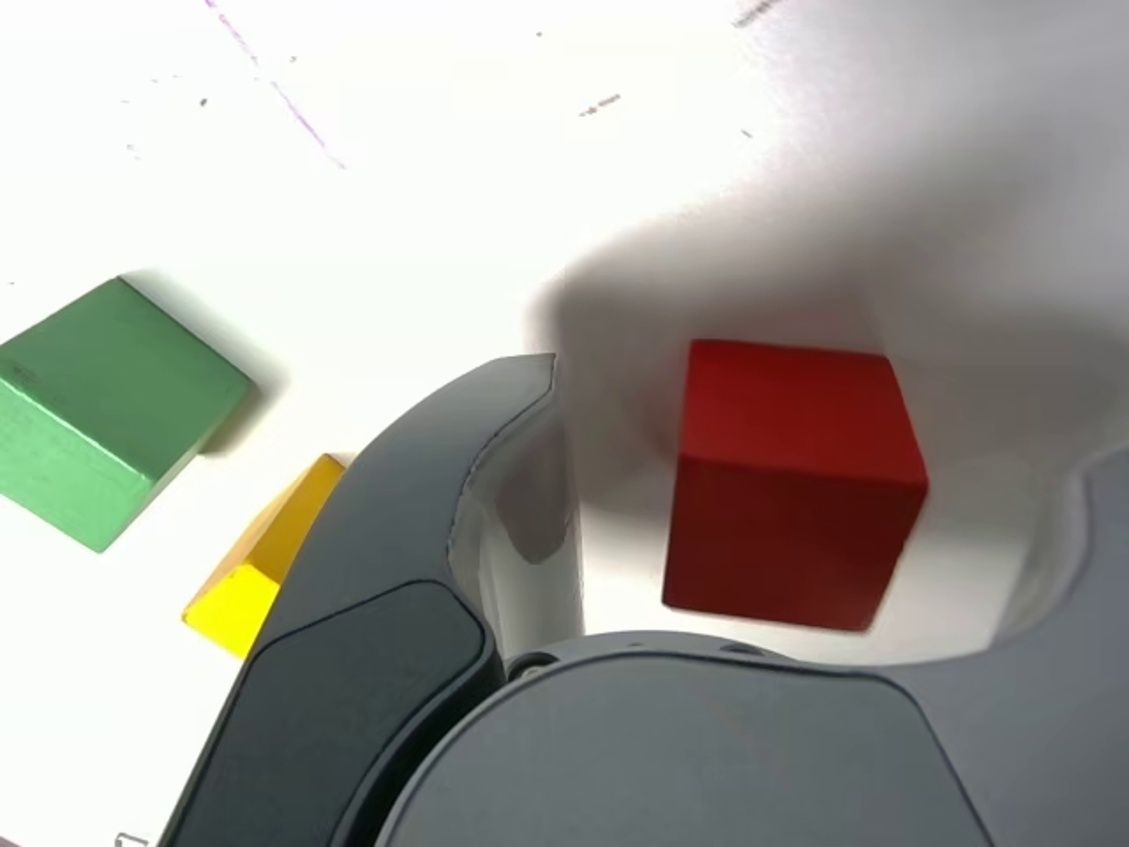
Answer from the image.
Q1. How wide is the red cube located at (794, 487) where the fingers would close on it (centimetres)?
A1. 3.9

Q2. What's the depth of the red cube located at (794, 487) in this frame (centimetres)?
A2. 11.4

